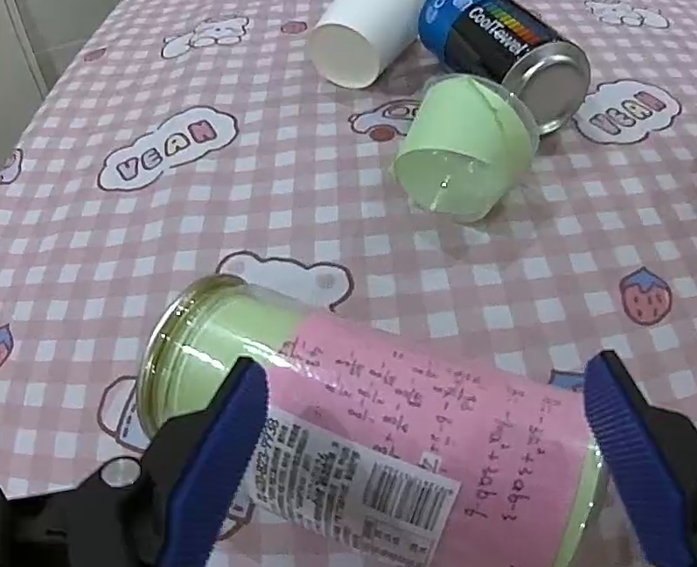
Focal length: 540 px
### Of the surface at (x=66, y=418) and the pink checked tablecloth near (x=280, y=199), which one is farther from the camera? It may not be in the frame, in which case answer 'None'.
pink checked tablecloth near (x=280, y=199)

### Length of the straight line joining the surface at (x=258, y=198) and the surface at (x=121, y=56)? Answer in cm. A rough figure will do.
25

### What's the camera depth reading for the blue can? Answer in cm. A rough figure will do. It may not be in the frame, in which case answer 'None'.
25

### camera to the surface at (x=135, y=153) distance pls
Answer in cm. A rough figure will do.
32

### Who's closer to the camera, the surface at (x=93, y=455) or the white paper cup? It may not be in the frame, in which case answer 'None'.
surface at (x=93, y=455)

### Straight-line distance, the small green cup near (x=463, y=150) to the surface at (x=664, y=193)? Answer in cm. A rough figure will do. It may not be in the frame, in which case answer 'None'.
13

